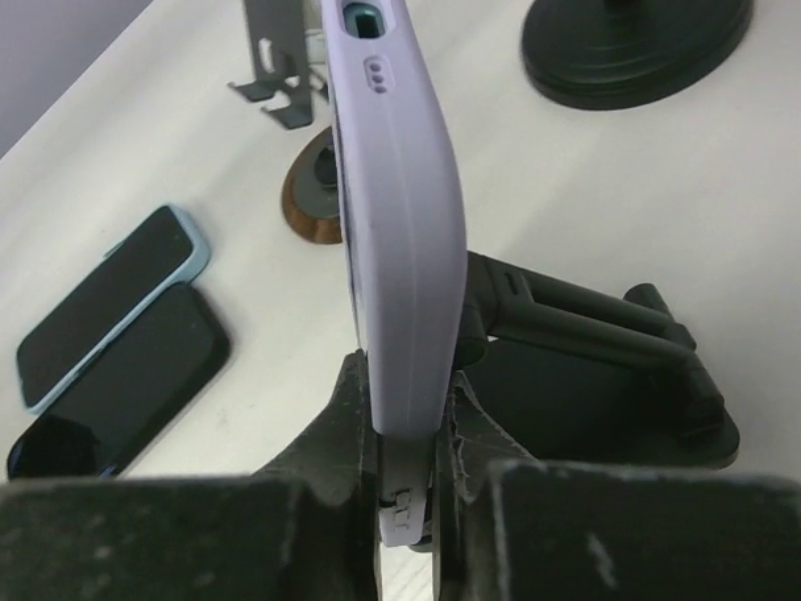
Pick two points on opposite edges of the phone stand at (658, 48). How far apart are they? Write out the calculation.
Real size ≈ 10.2 cm
Edge pixels: (521, 48), (734, 48)
Apparent size = 734 - 521 = 213 px
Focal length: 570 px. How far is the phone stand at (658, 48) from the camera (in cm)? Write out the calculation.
Distance = focal length * real size / apparent size = 570 * 10.2 / 213 = 27.3 cm
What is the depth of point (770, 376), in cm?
19.2
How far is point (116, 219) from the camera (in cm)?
42.6
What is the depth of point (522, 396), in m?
0.21
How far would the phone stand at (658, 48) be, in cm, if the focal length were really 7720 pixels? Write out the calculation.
Distance = focal length * real size / apparent size = 7720 * 10.2 / 213 = 369.7 cm
